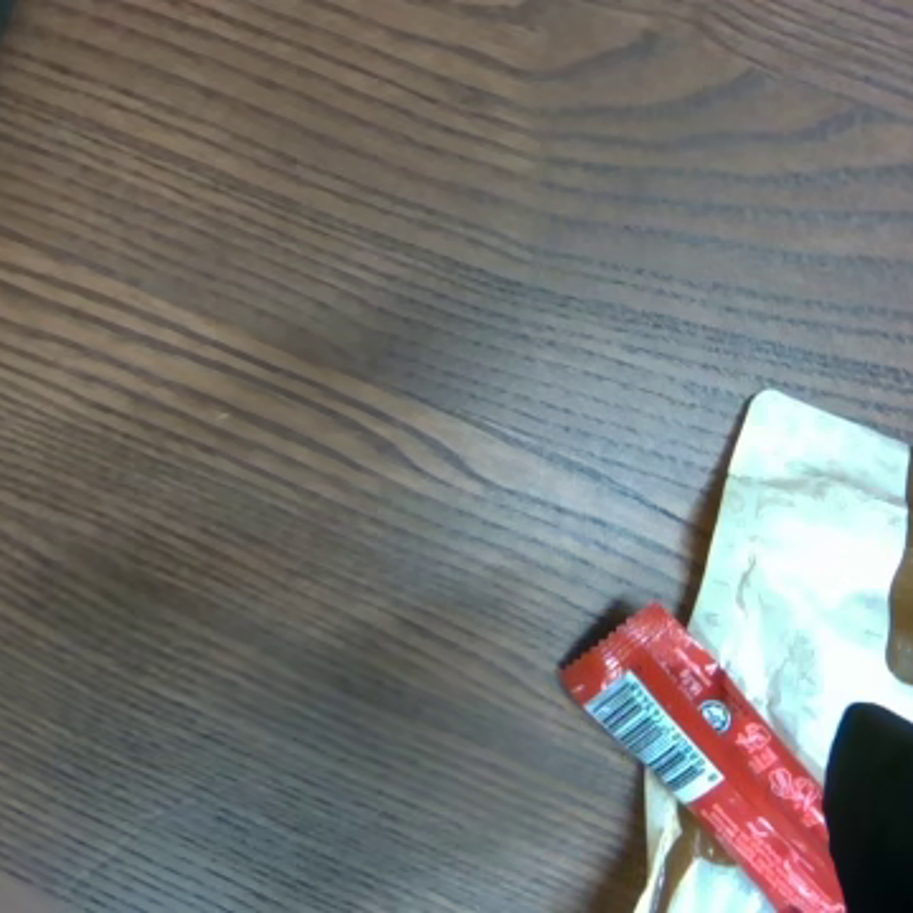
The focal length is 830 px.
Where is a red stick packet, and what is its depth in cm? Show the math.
Pixel: (650, 686)
Opposite edges: (687, 804), (767, 727)
Apparent size = √((767 - 687)² + (804 - 727)²) = 111 px
True size ≈ 2.7 cm
Distance = focal length · true size / apparent size = 830 · 2.7 / 111 = 20.2 cm
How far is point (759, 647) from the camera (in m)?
0.203
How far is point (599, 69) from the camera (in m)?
0.229
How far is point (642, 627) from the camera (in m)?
0.209
